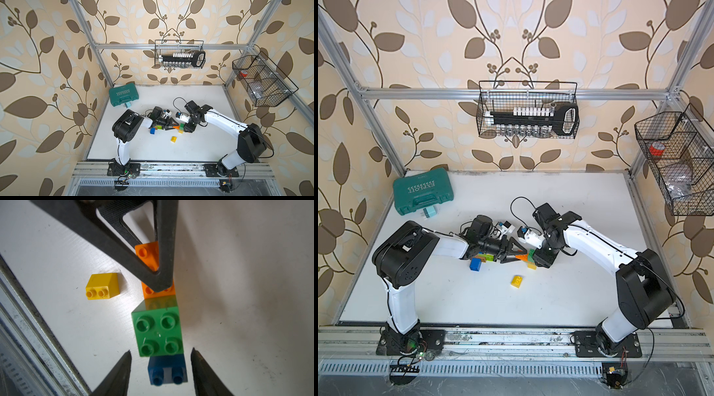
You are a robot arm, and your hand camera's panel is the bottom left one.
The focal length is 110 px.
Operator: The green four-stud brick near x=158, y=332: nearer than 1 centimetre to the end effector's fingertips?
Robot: No.
